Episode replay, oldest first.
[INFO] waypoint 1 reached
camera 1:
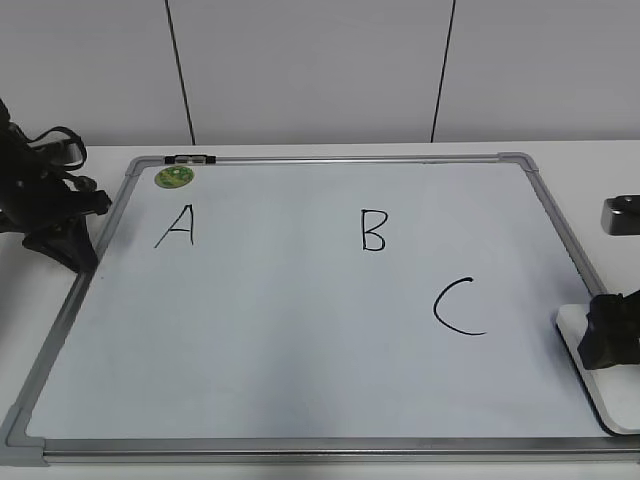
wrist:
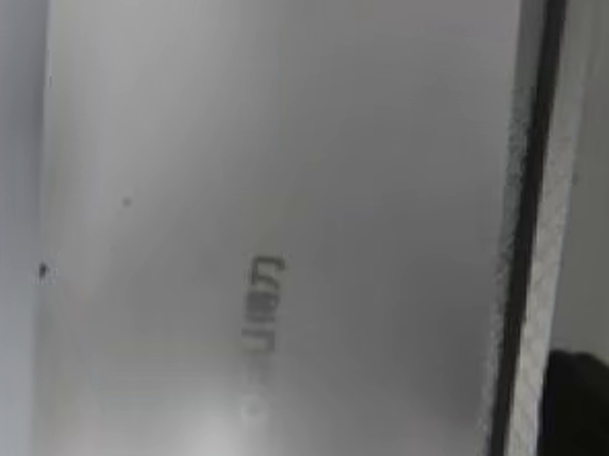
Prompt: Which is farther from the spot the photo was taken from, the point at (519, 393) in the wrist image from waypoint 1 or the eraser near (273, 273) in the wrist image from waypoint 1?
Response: The point at (519, 393) in the wrist image from waypoint 1.

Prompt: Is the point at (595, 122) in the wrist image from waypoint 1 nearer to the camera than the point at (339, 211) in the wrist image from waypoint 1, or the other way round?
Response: The point at (339, 211) in the wrist image from waypoint 1.

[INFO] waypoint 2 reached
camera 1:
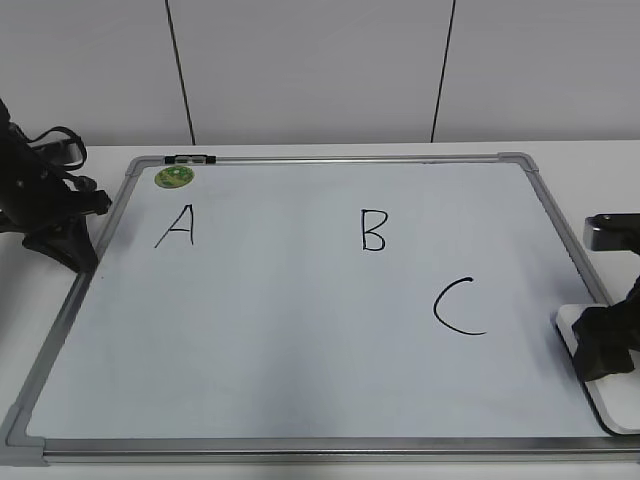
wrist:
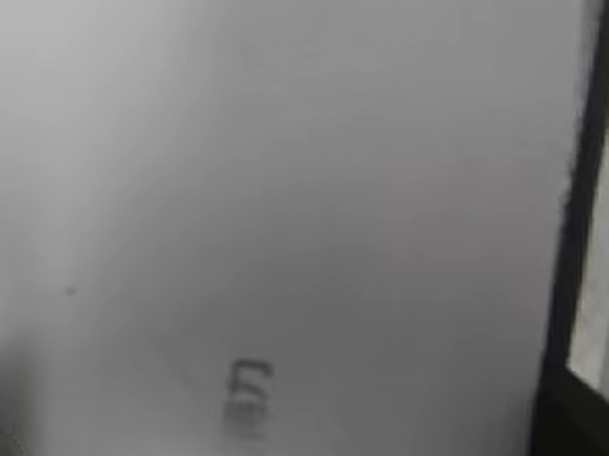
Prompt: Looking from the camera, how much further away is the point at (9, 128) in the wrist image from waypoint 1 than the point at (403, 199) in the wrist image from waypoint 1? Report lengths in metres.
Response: Around 0.030 meters.

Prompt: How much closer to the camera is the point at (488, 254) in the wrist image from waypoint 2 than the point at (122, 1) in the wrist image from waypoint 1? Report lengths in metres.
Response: 0.029 meters.

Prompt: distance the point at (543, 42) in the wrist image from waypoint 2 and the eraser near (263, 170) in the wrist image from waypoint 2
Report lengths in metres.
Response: Around 0.030 meters.

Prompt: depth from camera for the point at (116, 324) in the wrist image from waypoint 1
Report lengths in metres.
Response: Around 0.137 meters.

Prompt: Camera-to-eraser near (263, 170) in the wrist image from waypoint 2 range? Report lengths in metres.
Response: Around 0.102 meters.

